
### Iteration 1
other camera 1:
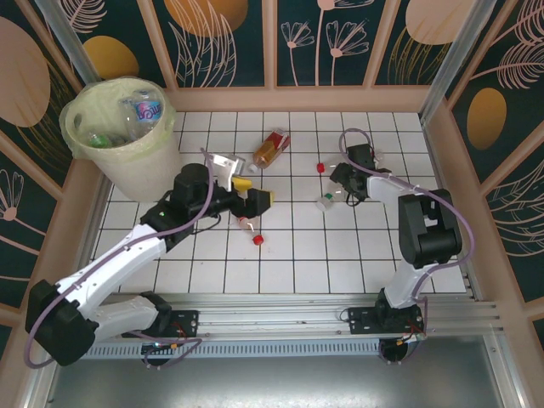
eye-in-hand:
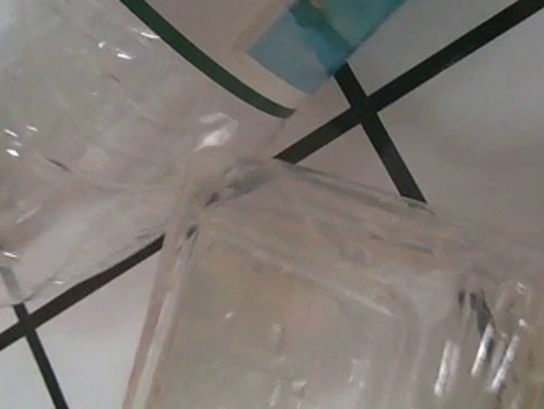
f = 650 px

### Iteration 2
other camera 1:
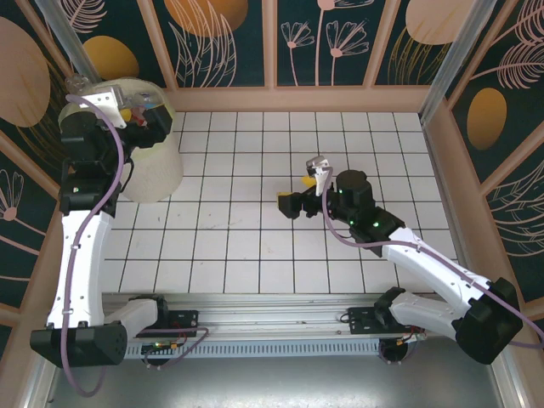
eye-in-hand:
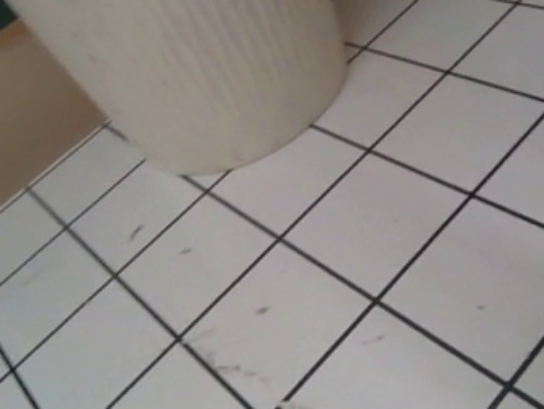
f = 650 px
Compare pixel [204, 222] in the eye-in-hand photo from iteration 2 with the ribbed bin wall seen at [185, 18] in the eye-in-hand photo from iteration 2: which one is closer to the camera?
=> the ribbed bin wall seen at [185, 18] in the eye-in-hand photo from iteration 2
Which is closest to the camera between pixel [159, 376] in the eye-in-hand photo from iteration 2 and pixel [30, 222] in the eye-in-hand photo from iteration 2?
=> pixel [159, 376] in the eye-in-hand photo from iteration 2
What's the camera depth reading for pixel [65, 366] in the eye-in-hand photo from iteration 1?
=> 6.3 in
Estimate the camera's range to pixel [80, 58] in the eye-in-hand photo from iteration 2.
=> 19.1 in
